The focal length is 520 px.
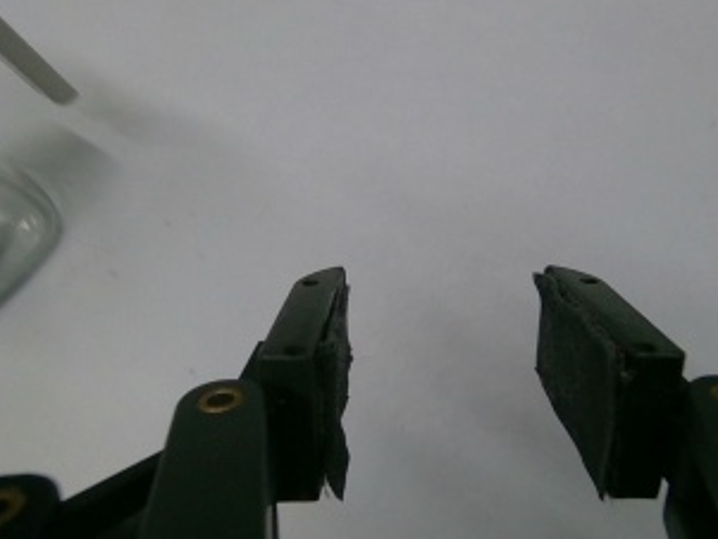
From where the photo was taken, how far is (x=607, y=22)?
236 mm

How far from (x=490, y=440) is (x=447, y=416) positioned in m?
0.016

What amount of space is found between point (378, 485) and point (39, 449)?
0.391 feet

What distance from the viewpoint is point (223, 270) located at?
0.206 meters

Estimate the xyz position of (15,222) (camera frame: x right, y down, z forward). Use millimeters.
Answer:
(-145, -20, 231)

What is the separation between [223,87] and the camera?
0.251 meters

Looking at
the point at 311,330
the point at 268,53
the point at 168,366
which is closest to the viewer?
the point at 311,330

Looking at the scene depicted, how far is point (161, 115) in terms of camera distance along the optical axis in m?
0.249

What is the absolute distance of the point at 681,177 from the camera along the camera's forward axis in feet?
0.636

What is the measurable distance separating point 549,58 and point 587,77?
0.79 inches

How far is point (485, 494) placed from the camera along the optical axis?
0.513ft

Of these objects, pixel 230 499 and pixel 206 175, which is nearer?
pixel 230 499

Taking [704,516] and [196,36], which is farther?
[196,36]

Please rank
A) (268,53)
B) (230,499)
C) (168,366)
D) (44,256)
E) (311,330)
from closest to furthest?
(230,499), (311,330), (168,366), (44,256), (268,53)

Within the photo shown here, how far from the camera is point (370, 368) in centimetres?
17.9

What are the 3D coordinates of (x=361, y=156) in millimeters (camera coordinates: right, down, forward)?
(1, -48, 221)

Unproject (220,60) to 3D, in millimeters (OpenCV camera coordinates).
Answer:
(-67, -102, 259)

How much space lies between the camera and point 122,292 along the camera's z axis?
0.685 ft

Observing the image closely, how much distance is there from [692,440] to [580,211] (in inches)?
5.79

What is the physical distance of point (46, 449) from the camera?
0.187 metres

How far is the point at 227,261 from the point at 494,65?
0.147 meters

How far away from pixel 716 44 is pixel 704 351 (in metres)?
0.149
